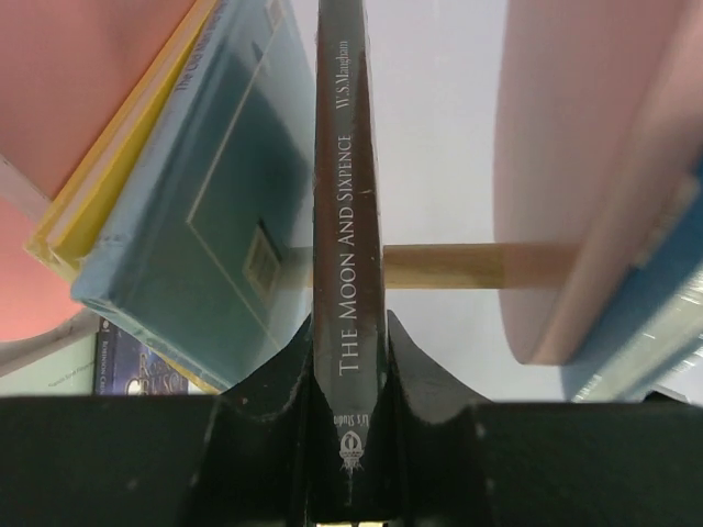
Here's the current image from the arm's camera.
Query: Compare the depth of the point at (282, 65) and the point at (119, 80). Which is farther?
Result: the point at (282, 65)
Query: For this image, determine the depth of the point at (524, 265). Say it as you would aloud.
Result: twenty centimetres
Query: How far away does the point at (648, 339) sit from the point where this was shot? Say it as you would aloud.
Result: twelve centimetres
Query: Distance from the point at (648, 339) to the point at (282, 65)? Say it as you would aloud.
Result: twenty-one centimetres
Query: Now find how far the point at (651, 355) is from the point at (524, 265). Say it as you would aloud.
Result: eight centimetres
